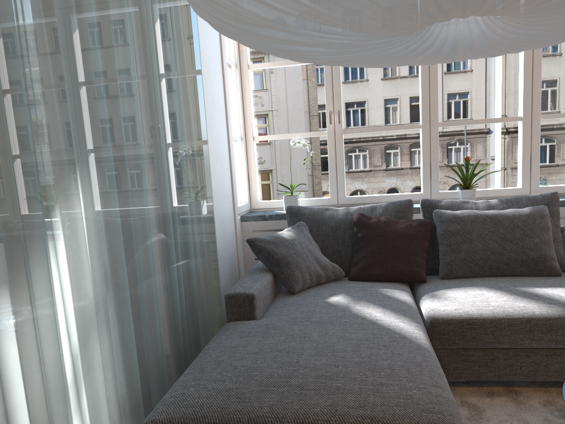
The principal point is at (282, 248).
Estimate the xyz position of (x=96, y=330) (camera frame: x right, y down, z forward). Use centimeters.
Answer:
(-62, 27, 162)

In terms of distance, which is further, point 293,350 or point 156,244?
point 156,244

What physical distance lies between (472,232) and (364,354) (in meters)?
1.40

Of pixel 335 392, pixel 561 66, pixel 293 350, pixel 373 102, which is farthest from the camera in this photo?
pixel 373 102

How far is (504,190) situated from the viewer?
3.54 meters

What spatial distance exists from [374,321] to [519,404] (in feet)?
2.53

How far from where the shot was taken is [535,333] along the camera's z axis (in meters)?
2.18

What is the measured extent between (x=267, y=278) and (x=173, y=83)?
1.10 metres

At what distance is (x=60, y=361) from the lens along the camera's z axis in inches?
56.0

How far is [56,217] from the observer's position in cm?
143

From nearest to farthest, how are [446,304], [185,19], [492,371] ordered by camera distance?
1. [492,371]
2. [446,304]
3. [185,19]

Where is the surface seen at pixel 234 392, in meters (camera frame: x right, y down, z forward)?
(-0.16, 0.47, 1.58)

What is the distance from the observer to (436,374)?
1.64 meters

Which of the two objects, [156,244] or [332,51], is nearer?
[332,51]

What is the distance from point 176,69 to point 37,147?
4.04 ft

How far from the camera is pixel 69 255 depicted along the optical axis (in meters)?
1.49

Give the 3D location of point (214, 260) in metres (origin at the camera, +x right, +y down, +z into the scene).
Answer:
(-0.41, 0.07, 2.90)

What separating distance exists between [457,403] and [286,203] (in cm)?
185

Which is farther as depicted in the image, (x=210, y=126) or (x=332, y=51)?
(x=210, y=126)

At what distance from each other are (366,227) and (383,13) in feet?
6.56

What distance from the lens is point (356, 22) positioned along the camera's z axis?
1.09 metres

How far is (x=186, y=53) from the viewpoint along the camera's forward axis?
101 inches

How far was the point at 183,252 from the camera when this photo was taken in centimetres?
242
